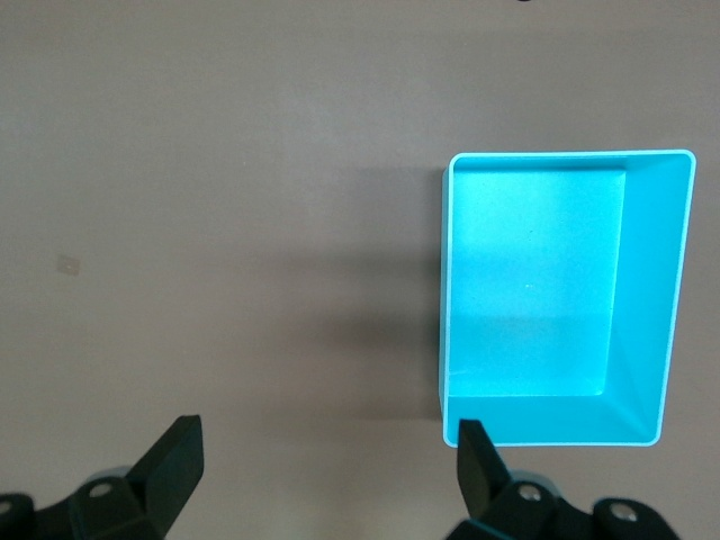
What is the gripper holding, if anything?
It doesn't appear to be holding anything.
Where is the empty blue box seen at (673, 315) left-right relative to the gripper fingers, and how far?
right 334mm
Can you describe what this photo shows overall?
An open, bright blue rectangular bin sits on a plain grey-beige surface, towards the right side of the view. Two black gripper fingers with visible screws reach in from the bottom edge. A small faint square mark is visible on the surface at the left, and a tiny dark object shows at the top edge.
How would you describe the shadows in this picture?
Soft and blurry, mostly to the left of the bin.
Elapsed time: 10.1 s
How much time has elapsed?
10.1 s
